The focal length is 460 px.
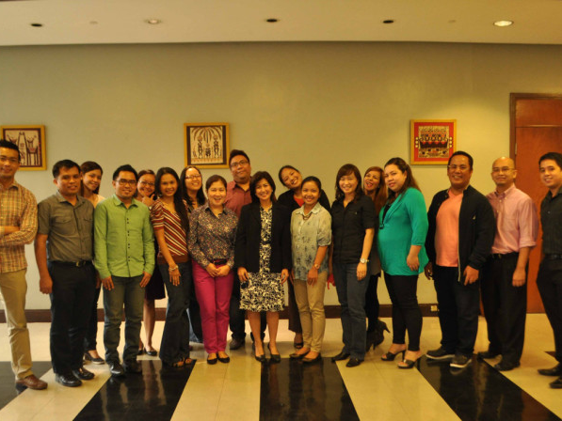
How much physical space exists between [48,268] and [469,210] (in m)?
2.93

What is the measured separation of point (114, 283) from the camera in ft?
10.5

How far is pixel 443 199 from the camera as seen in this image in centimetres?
350

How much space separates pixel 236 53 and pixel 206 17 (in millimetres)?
833

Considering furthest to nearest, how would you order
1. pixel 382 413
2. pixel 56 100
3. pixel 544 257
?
pixel 56 100, pixel 544 257, pixel 382 413

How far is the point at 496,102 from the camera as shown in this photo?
4.94 metres

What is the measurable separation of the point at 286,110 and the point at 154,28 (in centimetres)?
151

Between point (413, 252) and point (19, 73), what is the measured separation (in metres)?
4.33

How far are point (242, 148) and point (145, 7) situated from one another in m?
1.67

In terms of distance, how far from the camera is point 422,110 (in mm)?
4905

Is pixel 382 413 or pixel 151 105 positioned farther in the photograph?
pixel 151 105

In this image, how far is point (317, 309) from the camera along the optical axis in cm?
348

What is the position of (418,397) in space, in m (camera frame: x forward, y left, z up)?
(2.88, -0.85, -1.17)

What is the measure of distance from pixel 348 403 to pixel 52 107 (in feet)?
13.5

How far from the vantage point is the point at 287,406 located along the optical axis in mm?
2764

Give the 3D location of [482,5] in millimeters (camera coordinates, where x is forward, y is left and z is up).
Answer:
(3796, -1642, 1678)

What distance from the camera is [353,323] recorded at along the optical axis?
343 cm

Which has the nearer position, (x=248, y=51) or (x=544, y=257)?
(x=544, y=257)

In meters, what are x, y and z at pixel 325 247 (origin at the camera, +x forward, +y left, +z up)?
(3.40, -0.32, -0.27)

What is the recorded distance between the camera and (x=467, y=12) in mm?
3971

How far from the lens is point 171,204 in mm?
3473

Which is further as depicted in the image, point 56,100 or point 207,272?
point 56,100

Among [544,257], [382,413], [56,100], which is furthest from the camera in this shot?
[56,100]
